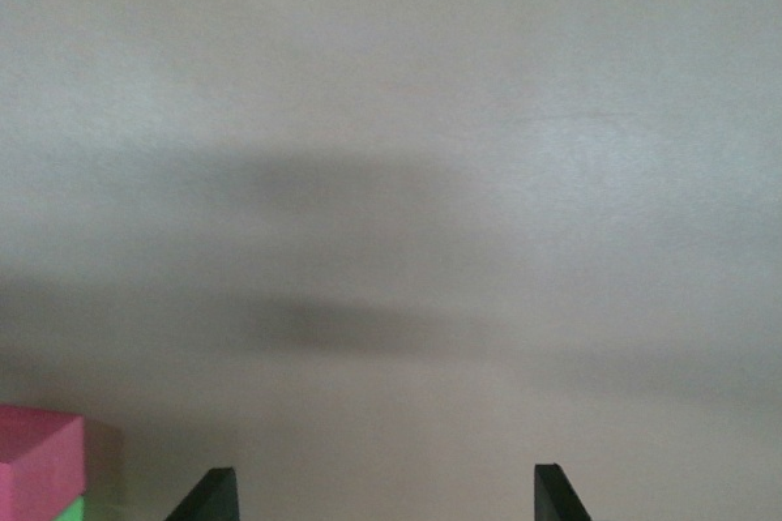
> How far apart are the fingertips and the pinkish-red block at pixel x=42, y=442?
Options: 458 mm | 269 mm | 93 mm | 158 mm
269 mm
